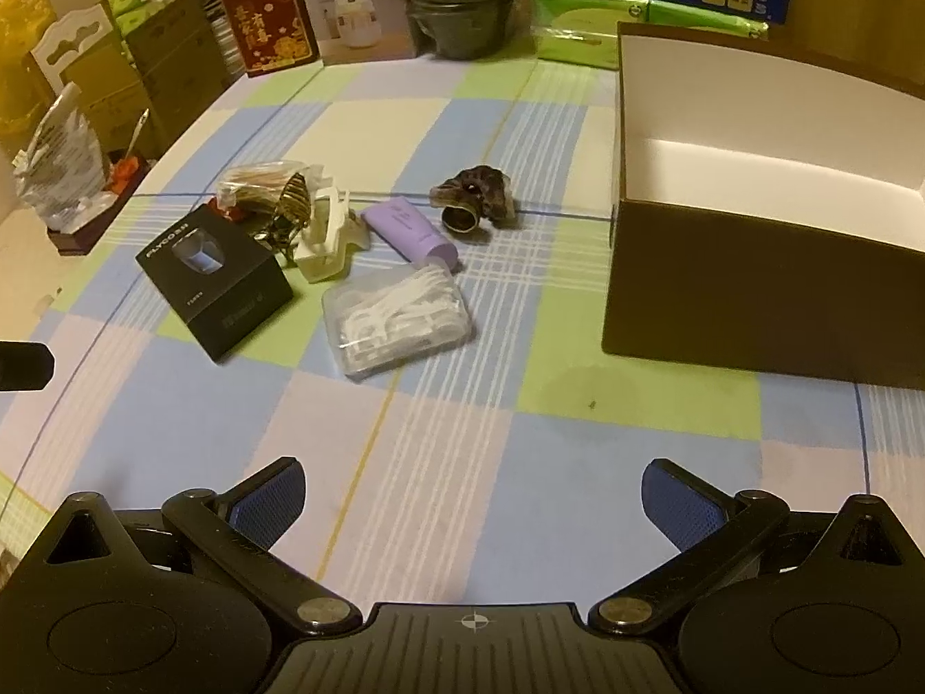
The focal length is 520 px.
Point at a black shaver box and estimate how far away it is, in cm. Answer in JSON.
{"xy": [218, 283], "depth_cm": 31.7}
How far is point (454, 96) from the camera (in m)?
0.511
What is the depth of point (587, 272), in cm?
34.9
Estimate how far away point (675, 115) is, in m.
0.399
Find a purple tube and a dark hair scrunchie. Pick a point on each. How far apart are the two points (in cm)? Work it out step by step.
Purple tube: at (412, 230), depth ≈ 35.4 cm
Dark hair scrunchie: at (476, 199), depth ≈ 36.6 cm
Gap in the image plane ≈ 5.2 cm
Depth gap = 36.6 - 35.4 = 1.2 cm
Straight-line distance = sqrt(gap in the image plane^2 + depth gap^2) = sqrt(5.2^2 + 1.2^2) = 5.3 cm
